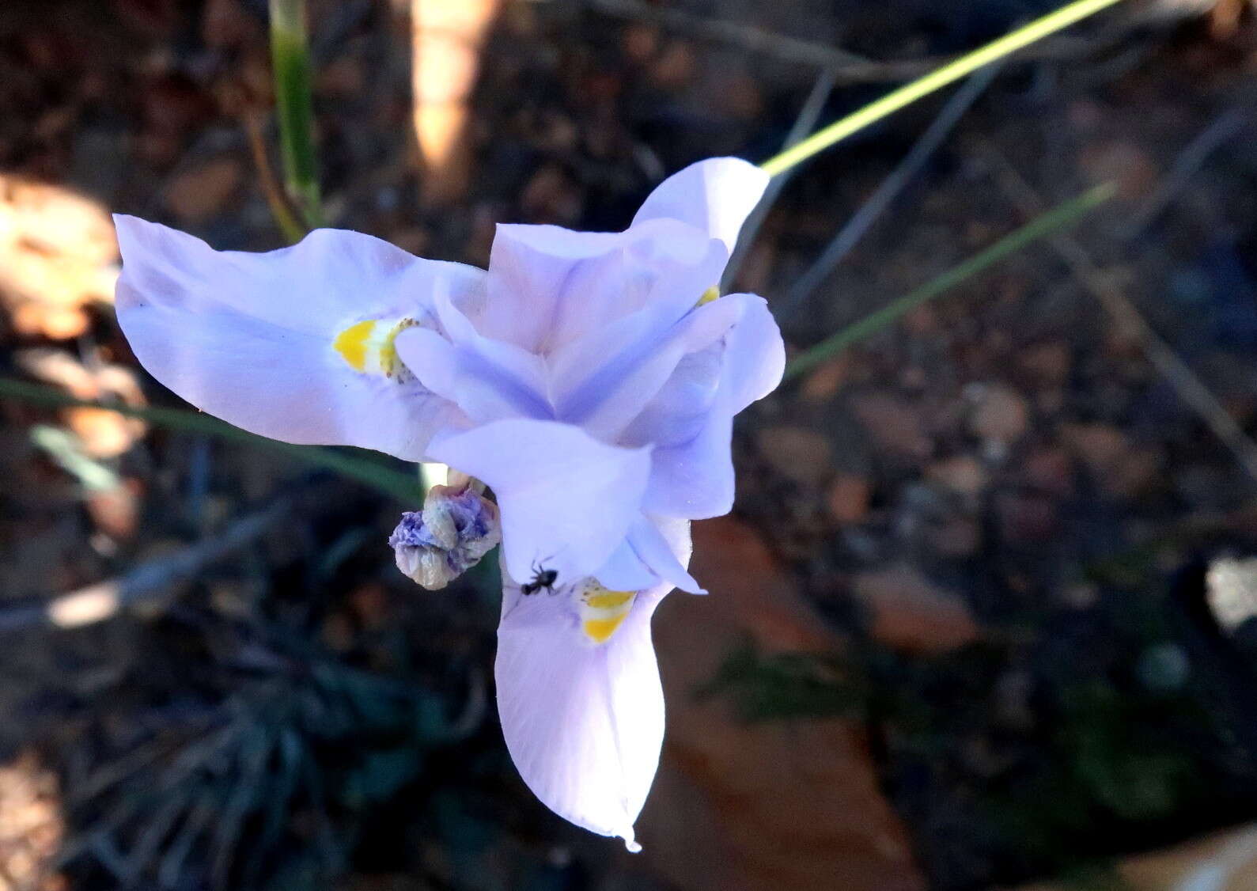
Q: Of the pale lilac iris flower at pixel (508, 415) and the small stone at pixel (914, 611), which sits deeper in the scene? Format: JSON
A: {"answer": "small stone"}
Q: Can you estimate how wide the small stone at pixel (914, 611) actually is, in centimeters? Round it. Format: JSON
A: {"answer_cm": 1}
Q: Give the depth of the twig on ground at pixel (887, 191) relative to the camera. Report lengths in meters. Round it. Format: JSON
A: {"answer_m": 0.21}
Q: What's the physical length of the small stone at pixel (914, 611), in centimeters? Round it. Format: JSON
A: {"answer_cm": 2}
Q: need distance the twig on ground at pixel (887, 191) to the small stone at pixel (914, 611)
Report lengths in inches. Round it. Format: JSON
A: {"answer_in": 3}
